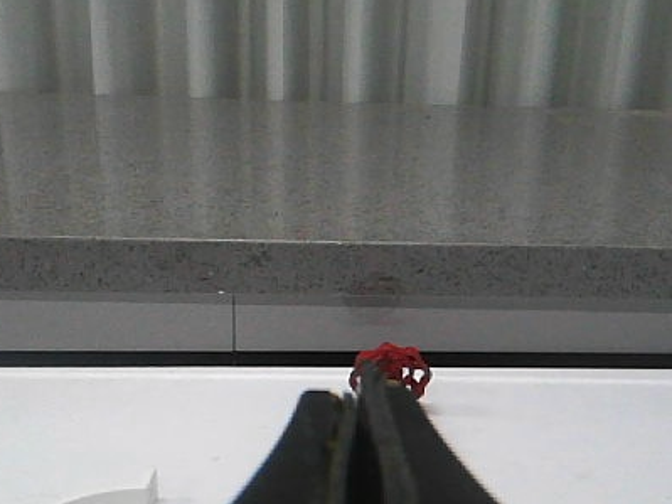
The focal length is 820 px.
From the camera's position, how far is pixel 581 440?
19.85 inches

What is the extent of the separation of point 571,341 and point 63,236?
14.32 inches

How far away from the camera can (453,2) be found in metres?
1.045

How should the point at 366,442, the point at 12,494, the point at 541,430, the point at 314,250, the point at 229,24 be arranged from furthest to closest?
the point at 229,24 → the point at 314,250 → the point at 541,430 → the point at 12,494 → the point at 366,442

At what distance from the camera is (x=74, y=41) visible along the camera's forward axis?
110.1cm

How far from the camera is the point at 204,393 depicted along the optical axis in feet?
1.827

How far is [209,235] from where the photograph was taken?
569mm

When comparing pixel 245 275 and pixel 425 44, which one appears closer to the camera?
pixel 245 275

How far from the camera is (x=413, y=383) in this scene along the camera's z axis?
1.740 feet

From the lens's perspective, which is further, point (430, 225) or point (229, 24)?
point (229, 24)

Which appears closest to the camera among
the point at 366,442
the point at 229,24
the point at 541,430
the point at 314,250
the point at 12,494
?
the point at 366,442

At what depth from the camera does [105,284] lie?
0.569 m

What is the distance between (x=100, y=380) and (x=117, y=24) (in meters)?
0.629

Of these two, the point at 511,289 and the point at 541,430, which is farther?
the point at 511,289

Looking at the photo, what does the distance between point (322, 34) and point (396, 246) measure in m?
0.591

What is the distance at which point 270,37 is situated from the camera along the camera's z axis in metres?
1.051

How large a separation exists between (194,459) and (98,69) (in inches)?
28.65

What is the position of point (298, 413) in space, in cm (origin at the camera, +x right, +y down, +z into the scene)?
(-0.5, 2.2, 11.3)

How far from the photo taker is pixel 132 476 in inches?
18.51

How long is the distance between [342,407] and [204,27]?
3.193 ft

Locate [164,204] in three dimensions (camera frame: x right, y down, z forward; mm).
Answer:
(-131, -36, 633)

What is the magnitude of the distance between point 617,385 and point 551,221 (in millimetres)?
125

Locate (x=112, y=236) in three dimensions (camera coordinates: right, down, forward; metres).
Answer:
(-0.151, -0.010, 0.562)
